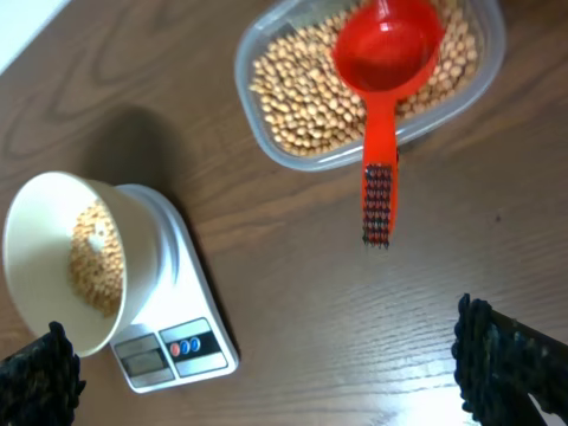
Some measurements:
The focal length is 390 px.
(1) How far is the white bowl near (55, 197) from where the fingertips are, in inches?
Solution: 13.6 in.
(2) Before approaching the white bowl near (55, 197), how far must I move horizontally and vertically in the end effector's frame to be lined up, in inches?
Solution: Left: 7.7 in and down: 2.8 in.
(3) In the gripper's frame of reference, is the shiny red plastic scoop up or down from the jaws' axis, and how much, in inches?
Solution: Up: 2.9 in.
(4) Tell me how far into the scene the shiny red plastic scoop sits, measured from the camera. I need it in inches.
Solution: 9.8 in.
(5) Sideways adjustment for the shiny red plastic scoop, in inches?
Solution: Right: 3.5 in.
